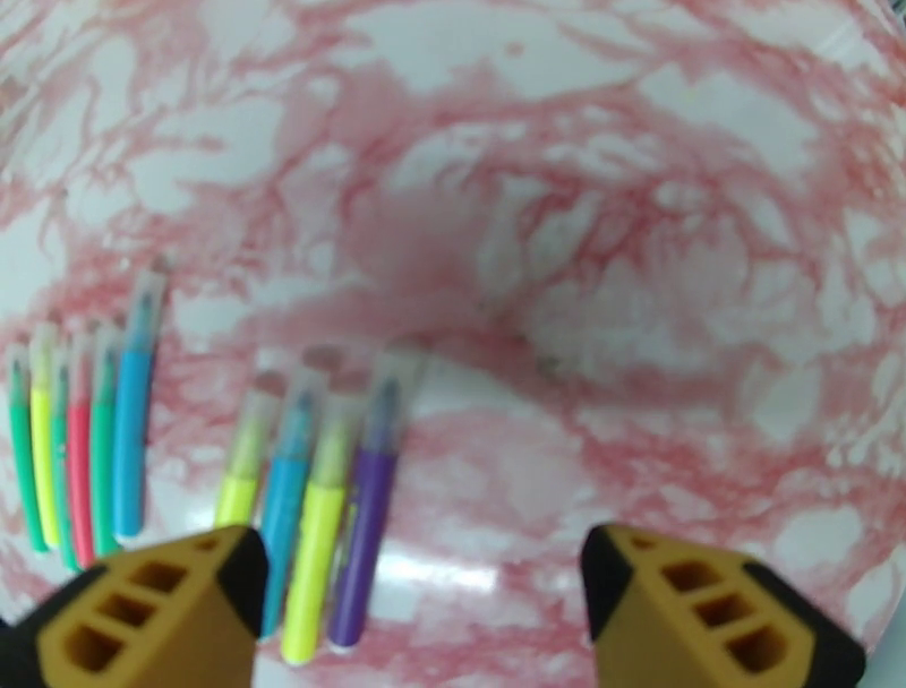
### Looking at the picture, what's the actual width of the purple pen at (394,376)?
15 mm

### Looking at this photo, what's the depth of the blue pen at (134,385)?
176 mm

